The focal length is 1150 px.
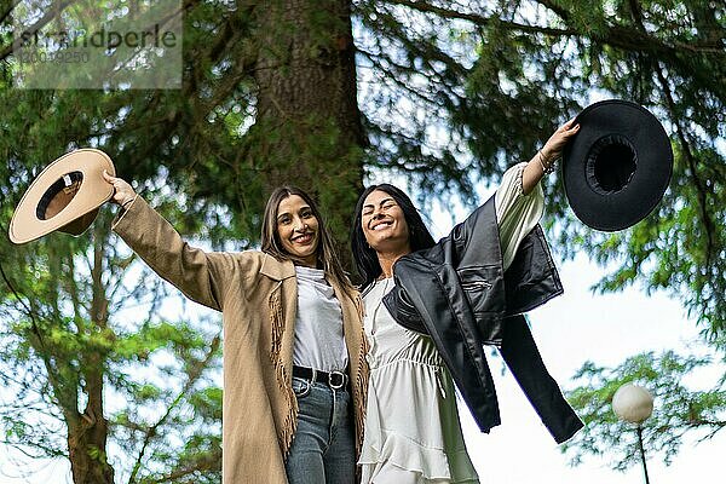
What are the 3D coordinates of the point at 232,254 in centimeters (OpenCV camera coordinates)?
(-37, 4, 325)

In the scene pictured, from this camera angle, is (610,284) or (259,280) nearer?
(259,280)

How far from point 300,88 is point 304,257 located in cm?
173

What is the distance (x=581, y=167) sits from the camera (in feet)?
10.6

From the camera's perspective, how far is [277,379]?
3.08 metres

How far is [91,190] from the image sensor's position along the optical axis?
307cm

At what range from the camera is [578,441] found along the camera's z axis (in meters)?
8.27

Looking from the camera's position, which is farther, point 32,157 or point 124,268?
point 124,268

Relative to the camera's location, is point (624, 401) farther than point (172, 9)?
Yes

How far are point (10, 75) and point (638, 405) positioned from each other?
3.99 metres

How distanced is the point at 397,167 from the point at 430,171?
0.21 metres

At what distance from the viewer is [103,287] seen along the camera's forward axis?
8.92 metres

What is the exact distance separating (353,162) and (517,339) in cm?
153

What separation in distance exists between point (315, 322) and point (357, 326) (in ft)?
0.40

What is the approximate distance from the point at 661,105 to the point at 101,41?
2825 millimetres

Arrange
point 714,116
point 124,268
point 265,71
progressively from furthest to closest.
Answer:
1. point 124,268
2. point 714,116
3. point 265,71

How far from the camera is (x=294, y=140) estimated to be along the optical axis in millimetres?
4730

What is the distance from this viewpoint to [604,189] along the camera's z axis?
10.7ft

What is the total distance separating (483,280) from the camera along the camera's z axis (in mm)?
3172

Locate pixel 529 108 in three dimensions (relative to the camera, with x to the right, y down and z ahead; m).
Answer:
(0.81, -0.65, 5.59)

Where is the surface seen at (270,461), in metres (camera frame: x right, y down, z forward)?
(-0.24, 0.57, 3.00)

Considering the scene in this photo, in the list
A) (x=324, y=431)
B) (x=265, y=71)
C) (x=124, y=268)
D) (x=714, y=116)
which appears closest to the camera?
(x=324, y=431)

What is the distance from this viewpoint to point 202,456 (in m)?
8.23
